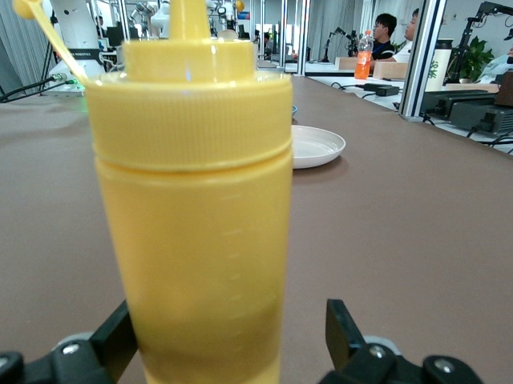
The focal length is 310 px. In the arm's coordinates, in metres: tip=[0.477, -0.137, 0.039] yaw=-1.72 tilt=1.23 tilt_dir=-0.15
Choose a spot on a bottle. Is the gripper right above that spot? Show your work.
Bottle: pixel (195, 166)
Spot straight below the gripper: (240, 362)
Error right in the picture ≈ -0.005 m
Error up in the picture ≈ -0.045 m (measured in the arm's xy plane; from this camera angle, the point appears above the landing spot)
Picture right, in the arm's axes = (cos(yaw), sin(yaw)) = (cos(-1.72), sin(-1.72)) = (-0.149, -0.989)
Picture up, in the arm's axes = (-sin(yaw), cos(yaw)) = (0.989, -0.149)
Move = error right × picture right + error up × picture up = -0.005 × (-0.149, -0.989) + (-0.045) × (0.989, -0.149) = (-0.044, 0.012) m
Goal = tip + move = (0.477, -0.137) + (-0.044, 0.012) = (0.433, -0.125) m
Distance to move = √((-0.044)² + 0.012²) = 0.046 m
Lined up (within 0.02 m)? 0.046 ≥ 0.02, so no
